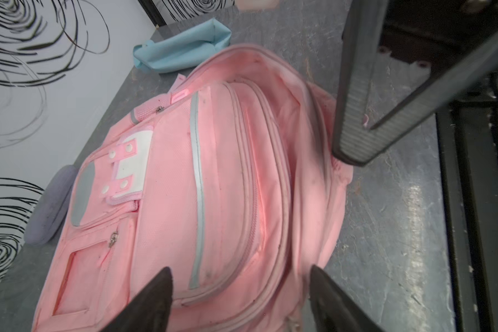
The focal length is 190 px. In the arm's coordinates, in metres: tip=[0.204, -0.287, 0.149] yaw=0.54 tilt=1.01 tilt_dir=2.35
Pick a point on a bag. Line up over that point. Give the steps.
Bag: pixel (209, 187)
Going straight down, the gripper lands at: (261, 276)
Offset right in the picture ≈ -0.048 m
Offset up in the picture ≈ 0.070 m
Picture right, in the arm's axes = (cos(yaw), sin(yaw)) = (cos(0.54), sin(0.54)) = (0.858, 0.514)
Picture up, in the arm's axes = (-sin(yaw), cos(yaw)) = (-0.514, 0.858)
Move = offset right × picture right + offset up × picture up = -0.048 × (0.858, 0.514) + 0.070 × (-0.514, 0.858) = (-0.077, 0.035) m
Goal = tip + move = (0.204, -0.287) + (-0.077, 0.035) = (0.127, -0.252) m
Distance to move = √((-0.077)² + 0.035²) = 0.085 m
Lined up before moving (within 0.02 m)? 0.085 ≥ 0.02, so no
